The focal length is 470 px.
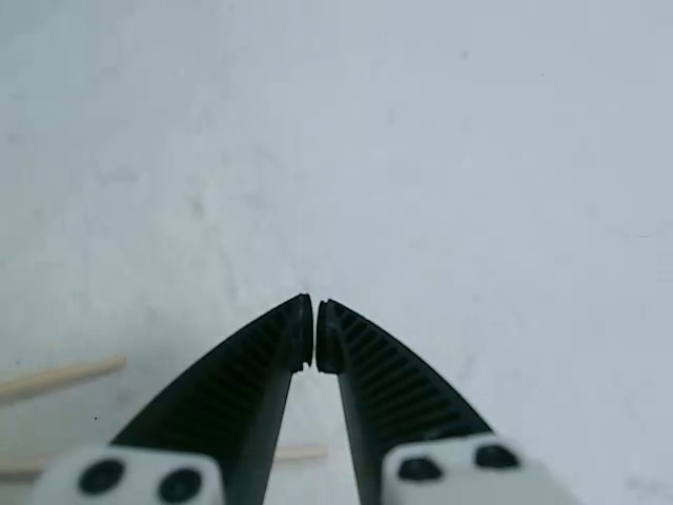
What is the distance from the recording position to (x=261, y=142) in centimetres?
26.4

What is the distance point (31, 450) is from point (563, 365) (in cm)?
23.8

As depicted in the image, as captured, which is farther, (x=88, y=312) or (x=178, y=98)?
(x=178, y=98)

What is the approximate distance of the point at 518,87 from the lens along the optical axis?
0.296m

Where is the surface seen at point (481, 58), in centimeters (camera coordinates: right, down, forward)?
(8.6, -12.4, 30.3)

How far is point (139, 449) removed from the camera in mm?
78

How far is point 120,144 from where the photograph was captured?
0.842 ft

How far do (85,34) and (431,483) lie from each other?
0.317 meters

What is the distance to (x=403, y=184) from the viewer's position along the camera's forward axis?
0.859 ft

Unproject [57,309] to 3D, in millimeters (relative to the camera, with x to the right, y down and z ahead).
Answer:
(-133, 26, 219)

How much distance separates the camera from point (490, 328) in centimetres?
23.3

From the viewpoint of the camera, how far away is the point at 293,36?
0.297 metres

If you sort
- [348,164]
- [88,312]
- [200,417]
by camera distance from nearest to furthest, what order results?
1. [200,417]
2. [88,312]
3. [348,164]

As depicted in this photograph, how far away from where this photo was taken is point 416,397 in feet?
0.316

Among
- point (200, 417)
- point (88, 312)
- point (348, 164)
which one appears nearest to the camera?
point (200, 417)

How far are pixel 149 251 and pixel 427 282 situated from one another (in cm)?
13.9

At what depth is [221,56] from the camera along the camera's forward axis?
28.6 centimetres

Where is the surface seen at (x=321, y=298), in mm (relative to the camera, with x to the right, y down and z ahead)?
(-12, 22, 232)

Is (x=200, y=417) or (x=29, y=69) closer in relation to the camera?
(x=200, y=417)

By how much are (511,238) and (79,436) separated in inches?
8.82

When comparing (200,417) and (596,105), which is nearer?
(200,417)

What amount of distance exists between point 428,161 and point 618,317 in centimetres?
12.7

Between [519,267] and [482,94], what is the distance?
0.114 m
